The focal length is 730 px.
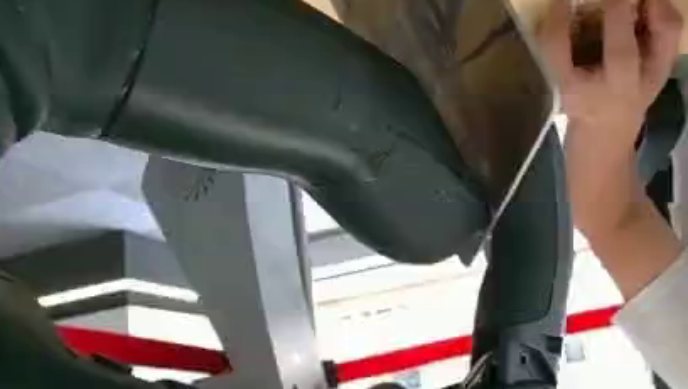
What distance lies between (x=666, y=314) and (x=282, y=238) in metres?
0.78

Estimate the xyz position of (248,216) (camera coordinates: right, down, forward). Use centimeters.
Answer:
(-14.9, 3.9, 125.3)

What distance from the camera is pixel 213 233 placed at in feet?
4.15

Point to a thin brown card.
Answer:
(419, 12)

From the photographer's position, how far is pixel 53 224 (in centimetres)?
285.4

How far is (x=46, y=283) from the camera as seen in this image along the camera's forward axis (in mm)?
3011

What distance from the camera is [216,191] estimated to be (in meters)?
1.28

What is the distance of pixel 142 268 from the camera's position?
298.7 centimetres

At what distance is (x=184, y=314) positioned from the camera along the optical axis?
3.13 meters

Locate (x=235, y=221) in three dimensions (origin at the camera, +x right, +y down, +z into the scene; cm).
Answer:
(-17.1, 4.7, 125.7)

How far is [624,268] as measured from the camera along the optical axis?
734 millimetres

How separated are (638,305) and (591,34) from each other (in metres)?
0.37

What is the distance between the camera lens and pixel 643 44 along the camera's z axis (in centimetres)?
49.7
